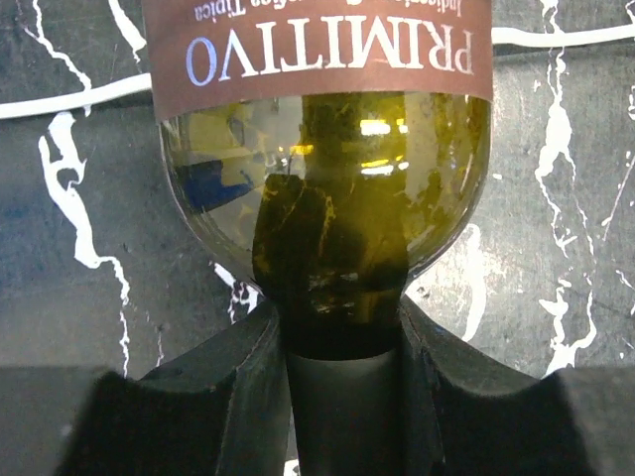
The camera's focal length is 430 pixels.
- Which one is farther, camera-wise: point (385, 32) or point (131, 352)?
- Point (131, 352).
- What's nearer the camera in this picture, point (566, 266) or point (224, 421)?
- Point (224, 421).
- Checking: how far is point (566, 266) from point (131, 352)?
- 6.9 inches.
- Work out how far point (385, 32) is from point (507, 26).
- 4.4 inches.
